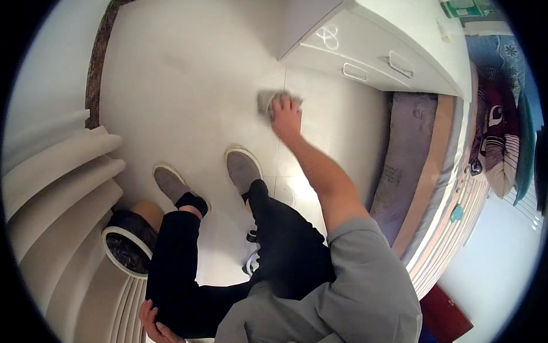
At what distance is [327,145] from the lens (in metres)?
0.691

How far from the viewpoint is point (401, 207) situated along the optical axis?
59.7 centimetres

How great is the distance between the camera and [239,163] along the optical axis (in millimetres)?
624

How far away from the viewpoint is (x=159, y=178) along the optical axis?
0.558 m

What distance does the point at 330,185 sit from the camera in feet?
1.157

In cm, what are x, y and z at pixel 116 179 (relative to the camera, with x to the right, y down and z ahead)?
(-64.4, 3.2, 51.8)

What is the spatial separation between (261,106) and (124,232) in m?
0.595

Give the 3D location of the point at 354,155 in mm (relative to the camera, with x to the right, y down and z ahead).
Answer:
(335, -65, 689)

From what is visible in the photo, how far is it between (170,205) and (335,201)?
0.542m

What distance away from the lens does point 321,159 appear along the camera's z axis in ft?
1.310

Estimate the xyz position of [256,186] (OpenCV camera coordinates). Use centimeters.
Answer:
(-5.3, 4.4, 53.4)

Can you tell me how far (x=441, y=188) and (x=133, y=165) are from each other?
112.0cm

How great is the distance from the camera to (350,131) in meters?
0.663

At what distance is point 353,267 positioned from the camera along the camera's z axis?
0.185 metres

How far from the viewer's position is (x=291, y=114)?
0.548m

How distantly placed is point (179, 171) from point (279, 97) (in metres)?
0.466
